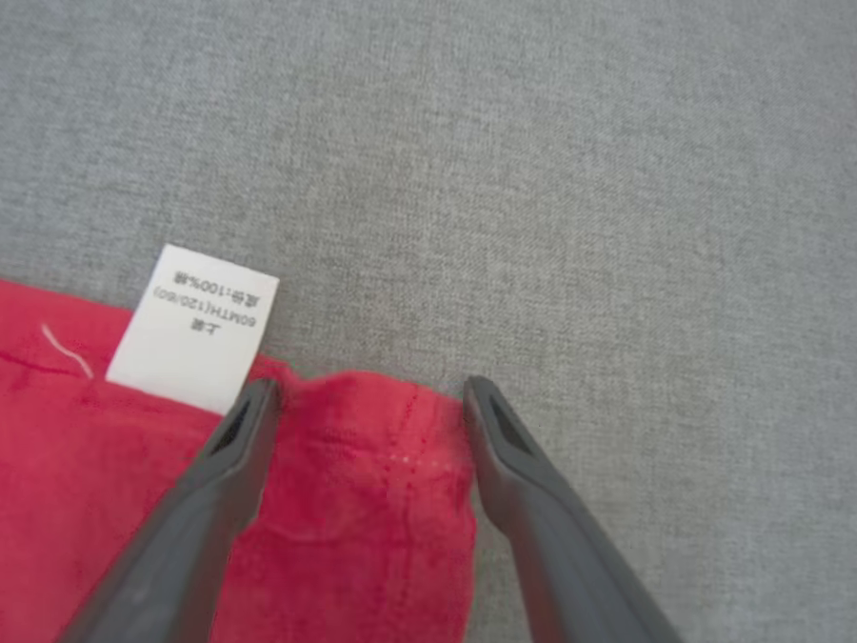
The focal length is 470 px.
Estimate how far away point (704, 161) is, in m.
0.132
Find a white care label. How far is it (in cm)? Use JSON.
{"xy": [193, 328], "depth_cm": 9.9}
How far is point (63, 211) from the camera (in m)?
0.101
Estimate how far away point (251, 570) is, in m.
0.090
